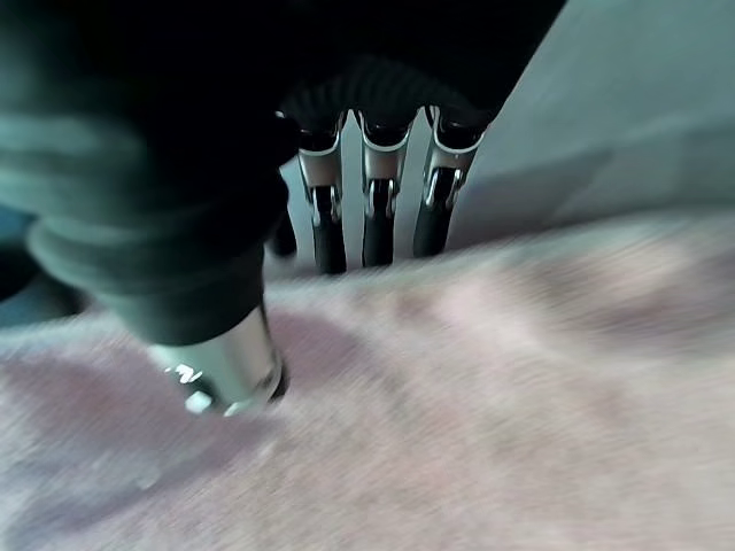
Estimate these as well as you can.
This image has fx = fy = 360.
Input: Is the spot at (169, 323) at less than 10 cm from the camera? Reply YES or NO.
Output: YES.
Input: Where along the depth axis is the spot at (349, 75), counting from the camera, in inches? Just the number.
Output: 2.5
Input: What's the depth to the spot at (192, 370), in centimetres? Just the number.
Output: 9.7
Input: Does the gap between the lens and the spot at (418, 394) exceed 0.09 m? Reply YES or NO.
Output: YES.
